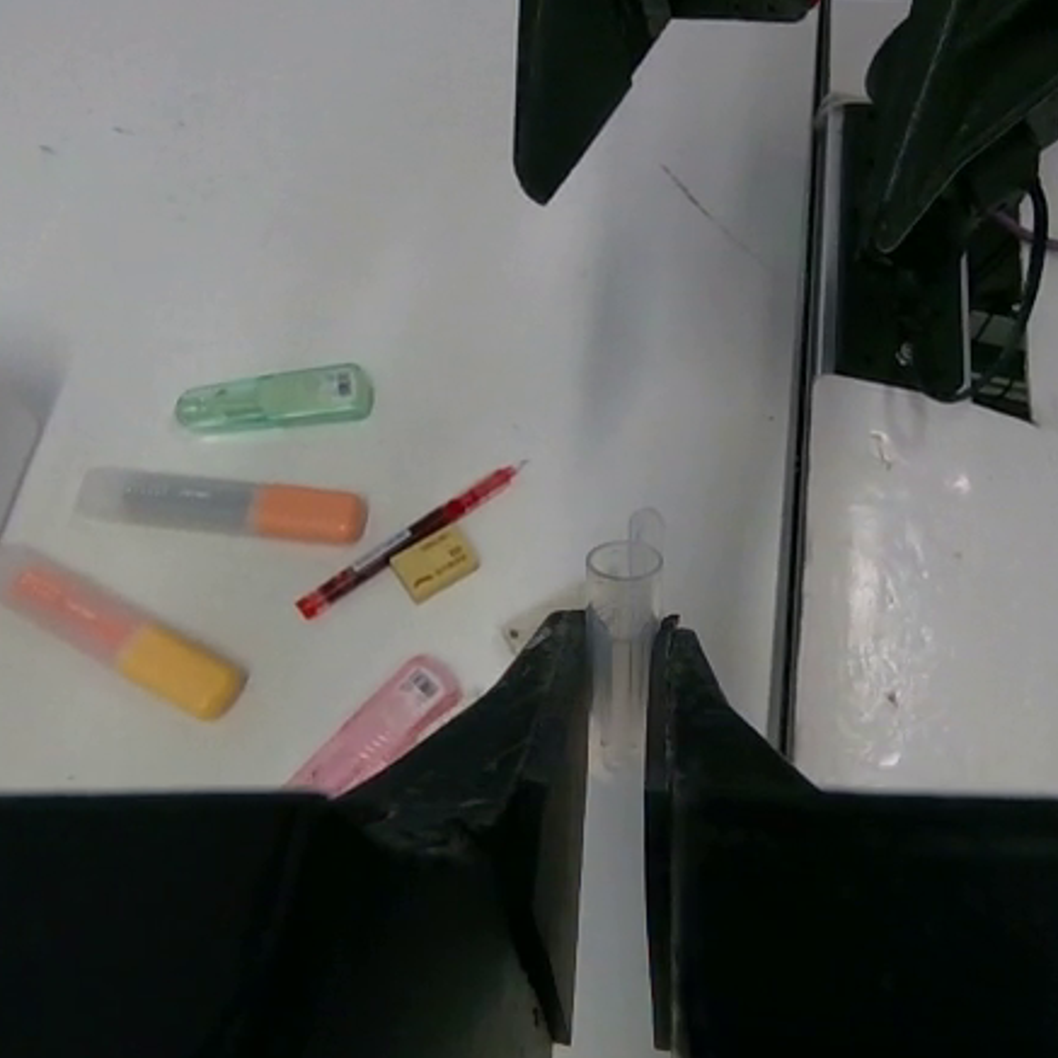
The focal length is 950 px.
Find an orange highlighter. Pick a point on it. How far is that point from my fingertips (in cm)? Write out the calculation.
Where the fingertips would meet: at (622, 648), depth: about 14.9 cm
Orange highlighter: at (56, 599), depth: about 38.2 cm
Ahead = object depth - fingertip depth = 38.2 - 14.9 = 23.3 cm
Right of the fingertips: about -23.9 cm
Down from the fingertips: about 0.7 cm
Total distance = sqrt(ahead^2 + right^2 + down^2) = sqrt(23.3^2 + (-23.9)^2 + 0.7^2) = 33.4 cm
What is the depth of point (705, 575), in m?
0.451
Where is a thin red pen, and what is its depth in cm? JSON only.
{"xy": [497, 483], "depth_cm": 44.7}
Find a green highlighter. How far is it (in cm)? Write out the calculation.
Position in the image: (335, 393)
Opposite edges: (175, 413), (372, 389)
Apparent size = sqrt((372 - 175)^2 + (413 - 389)^2) = 198 px
Actual size: about 8.7 cm
Depth = focal length * actual size / apparent size = 950 * 8.7 / 198 = 41.7 cm
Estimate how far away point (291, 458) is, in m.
0.437
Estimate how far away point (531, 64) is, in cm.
20.9
